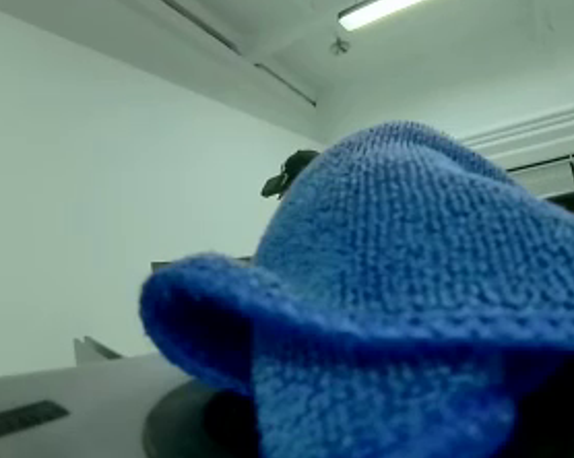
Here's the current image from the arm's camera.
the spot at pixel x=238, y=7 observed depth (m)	2.51
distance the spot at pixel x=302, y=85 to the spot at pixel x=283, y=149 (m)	1.12
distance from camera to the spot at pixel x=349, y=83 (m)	3.49
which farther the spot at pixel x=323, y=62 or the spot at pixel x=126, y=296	spot at pixel x=323, y=62
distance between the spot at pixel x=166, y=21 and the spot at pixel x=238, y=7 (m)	0.70
